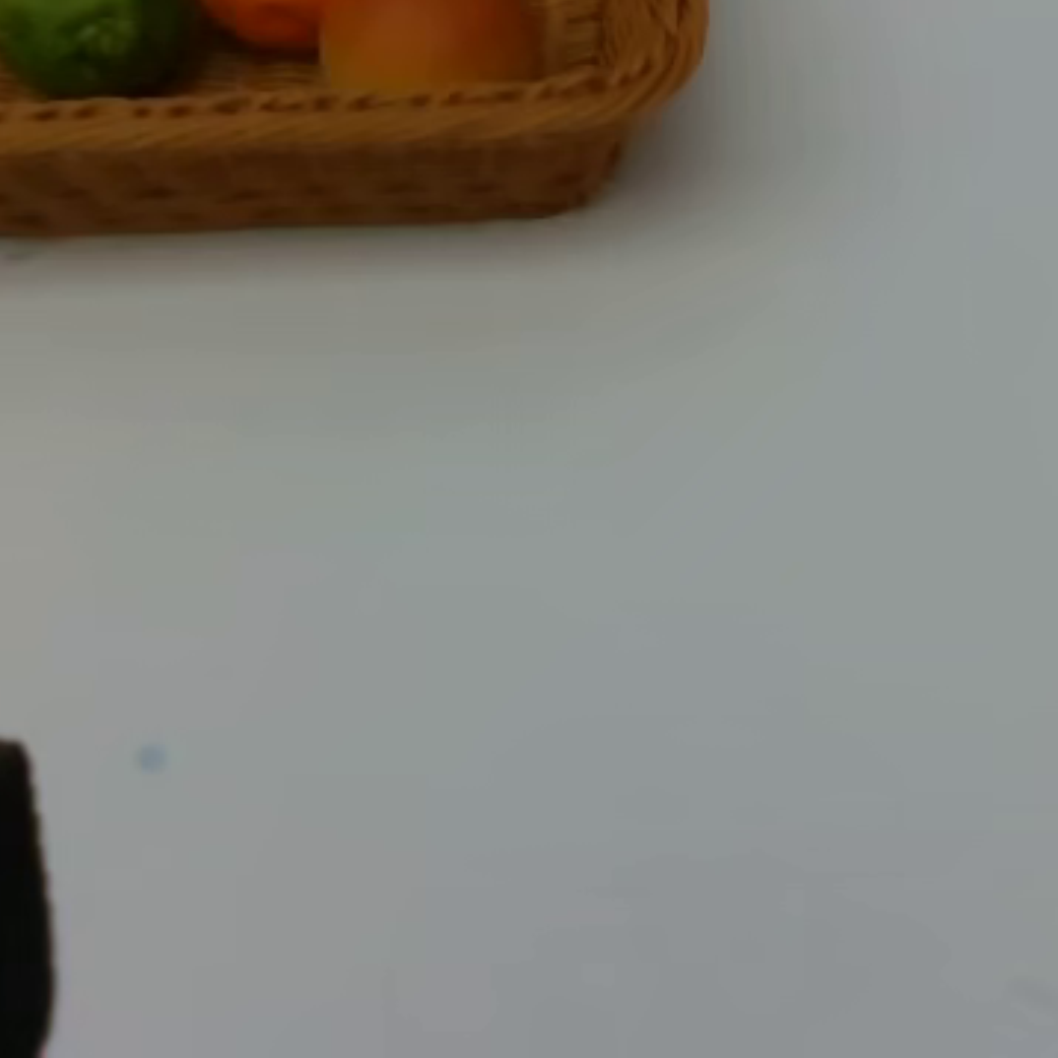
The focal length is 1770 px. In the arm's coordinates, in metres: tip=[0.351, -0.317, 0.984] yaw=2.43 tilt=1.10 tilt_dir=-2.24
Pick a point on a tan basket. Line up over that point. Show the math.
Tan basket: pixel (205, 169)
Where the gripper would land: below the picture
Offset right in the picture ≈ -0.136 m
Offset up in the picture ≈ 0.320 m
Picture right, in the arm's axes = (cos(yaw), sin(yaw)) = (cos(2.43), sin(2.43)) = (-0.757, 0.653)
Picture up, in the arm's axes = (-sin(yaw), cos(yaw)) = (-0.653, -0.757)
Move = offset right · picture right + offset up · picture up = -0.136 · (-0.757, 0.653) + 0.320 · (-0.653, -0.757) = (-0.106, -0.331) m
Goal = tip + move = (0.351, -0.317) + (-0.106, -0.331) = (0.245, -0.648) m
Distance to move = √((-0.106)² + (-0.331)²) = 0.348 m
Lined up to begin with (within 0.02 m)? 0.348 ≥ 0.02, so no
